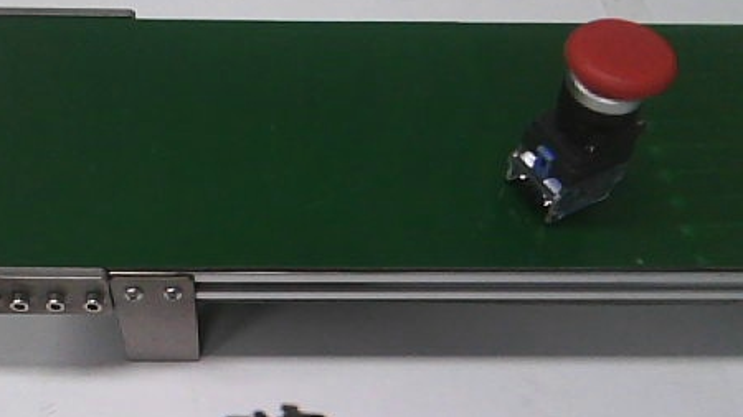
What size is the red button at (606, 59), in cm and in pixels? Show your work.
Real span ≈ 3.7 cm
Edge pixels: (567, 59), (676, 59)
Span in the image = 676 − 567 = 109 px
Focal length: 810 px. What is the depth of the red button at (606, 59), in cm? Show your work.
Distance = focal length × real span ÷ span in the image = 810 × 3.7 ÷ 109 = 27.5 cm
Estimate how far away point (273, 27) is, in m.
0.399
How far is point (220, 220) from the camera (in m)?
0.332
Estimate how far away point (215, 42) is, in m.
0.392
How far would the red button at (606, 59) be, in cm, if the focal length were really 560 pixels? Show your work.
Distance = focal length × real span ÷ span in the image = 560 × 3.7 ÷ 109 = 19.0 cm
